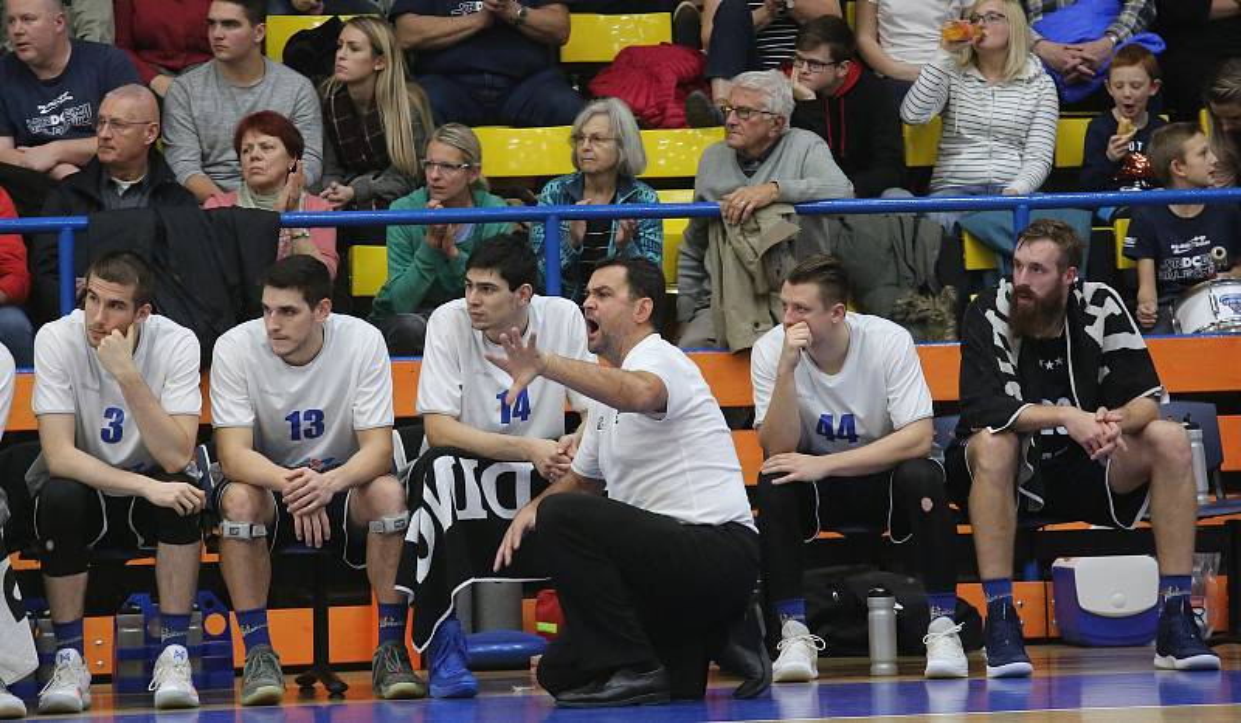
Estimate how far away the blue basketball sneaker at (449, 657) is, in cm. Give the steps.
Edge pixels: (452, 616), (459, 699)
Actual size across the view ≈ 25.5 cm
Size in pixels = √((459 - 452)² + (699 - 616)²) = 83 px
Focal length ≈ 4010 px
Depth = focal length · actual size / size in pixels = 4010 · 25.5 / 83 = 1232.0 cm
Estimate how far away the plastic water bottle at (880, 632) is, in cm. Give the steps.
Edge pixels: (881, 588), (884, 676)
Actual size across the view ≈ 29.4 cm
Size in pixels = √((884 - 881)² + (676 - 588)²) = 88 px
Depth = focal length · actual size / size in pixels = 4010 · 29.4 / 88 = 1339.7 cm
